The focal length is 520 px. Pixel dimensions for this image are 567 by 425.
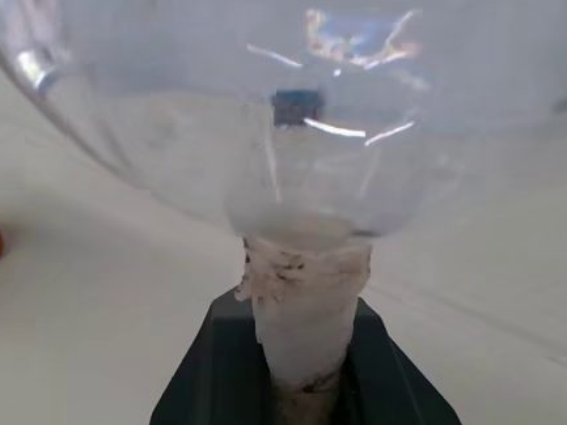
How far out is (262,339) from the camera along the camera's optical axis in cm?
6.5

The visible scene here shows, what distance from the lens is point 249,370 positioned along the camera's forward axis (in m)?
0.062

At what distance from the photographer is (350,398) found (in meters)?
0.063

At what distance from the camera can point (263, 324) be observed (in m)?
0.063

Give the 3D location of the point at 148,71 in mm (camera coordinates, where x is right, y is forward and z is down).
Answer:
(-14, 52, -14)

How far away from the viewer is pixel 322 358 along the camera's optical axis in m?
0.065

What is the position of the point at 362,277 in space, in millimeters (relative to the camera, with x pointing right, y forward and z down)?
(9, 59, 8)

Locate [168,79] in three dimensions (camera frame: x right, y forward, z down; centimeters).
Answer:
(-1.2, 5.2, -1.3)

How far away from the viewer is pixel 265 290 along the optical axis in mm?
60

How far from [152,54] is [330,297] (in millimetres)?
33

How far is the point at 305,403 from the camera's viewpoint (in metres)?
0.066

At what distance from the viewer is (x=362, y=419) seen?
6.0cm

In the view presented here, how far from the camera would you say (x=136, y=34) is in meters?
0.051
